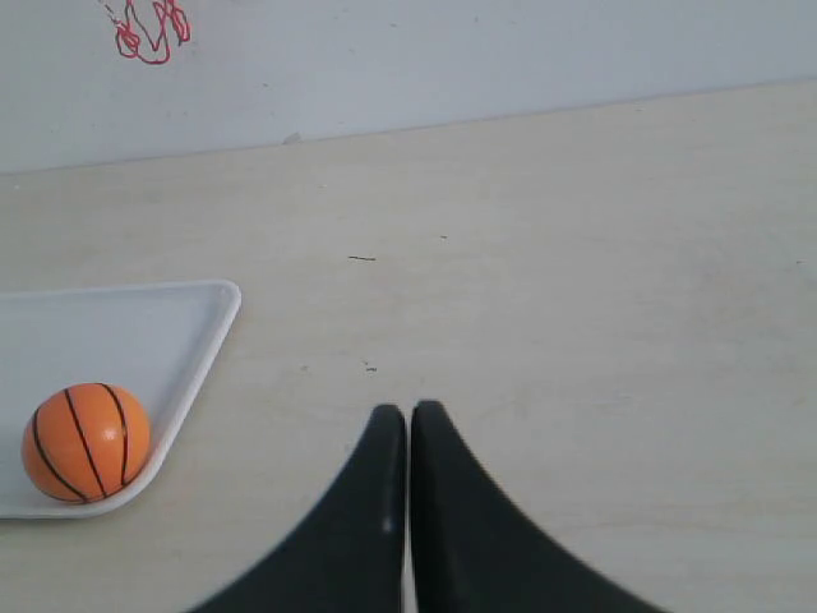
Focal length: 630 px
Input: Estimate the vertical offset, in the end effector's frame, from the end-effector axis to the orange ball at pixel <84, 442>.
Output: The gripper should go 11.1 cm down.
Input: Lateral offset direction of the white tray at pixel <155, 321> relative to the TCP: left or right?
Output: Should be left.
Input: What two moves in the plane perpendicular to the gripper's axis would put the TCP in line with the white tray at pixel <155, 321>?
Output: It's 17.7 cm left and 11.4 cm down in the gripper's frame.
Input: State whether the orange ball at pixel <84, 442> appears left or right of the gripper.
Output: Should be left.
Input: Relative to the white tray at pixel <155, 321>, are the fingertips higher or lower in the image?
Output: The fingertips are lower in the image.
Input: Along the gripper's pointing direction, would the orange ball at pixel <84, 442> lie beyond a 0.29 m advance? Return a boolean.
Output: False
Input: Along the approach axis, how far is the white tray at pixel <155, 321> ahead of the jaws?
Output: About 31.6 cm along the axis.
